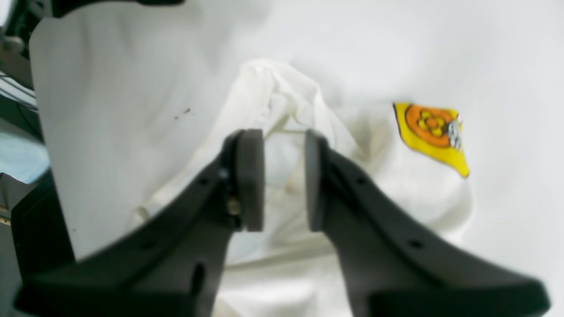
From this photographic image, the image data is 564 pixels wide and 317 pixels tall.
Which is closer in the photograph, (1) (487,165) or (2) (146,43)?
(1) (487,165)

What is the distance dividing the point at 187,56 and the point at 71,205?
243 mm

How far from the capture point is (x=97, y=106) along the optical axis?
1.121 ft

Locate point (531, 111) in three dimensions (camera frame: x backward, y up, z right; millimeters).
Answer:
(-223, 45, 234)

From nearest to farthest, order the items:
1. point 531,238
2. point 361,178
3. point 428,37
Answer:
point 361,178 < point 531,238 < point 428,37

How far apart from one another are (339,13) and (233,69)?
15.3 centimetres

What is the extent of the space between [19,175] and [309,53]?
960 mm

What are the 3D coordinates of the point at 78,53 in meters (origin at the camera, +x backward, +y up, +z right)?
(-0.390, 0.173, -0.334)

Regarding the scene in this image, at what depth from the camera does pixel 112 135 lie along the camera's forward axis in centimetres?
31.8

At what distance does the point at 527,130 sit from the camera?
0.218 meters

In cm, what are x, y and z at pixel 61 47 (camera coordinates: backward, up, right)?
(-40.4, 18.9, -37.5)

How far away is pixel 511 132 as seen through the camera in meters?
0.220

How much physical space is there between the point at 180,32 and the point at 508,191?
0.435 metres

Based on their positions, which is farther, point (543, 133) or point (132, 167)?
point (132, 167)

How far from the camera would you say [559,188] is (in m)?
0.199

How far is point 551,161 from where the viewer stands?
207mm

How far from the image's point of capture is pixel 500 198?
0.675 feet

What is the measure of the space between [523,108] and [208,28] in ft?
1.258

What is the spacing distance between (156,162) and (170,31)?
0.210m

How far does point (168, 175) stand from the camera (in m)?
0.282

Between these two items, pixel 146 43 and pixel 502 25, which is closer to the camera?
pixel 502 25

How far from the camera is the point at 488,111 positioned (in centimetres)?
23.0

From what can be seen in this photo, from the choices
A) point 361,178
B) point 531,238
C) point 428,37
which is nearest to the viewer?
point 361,178
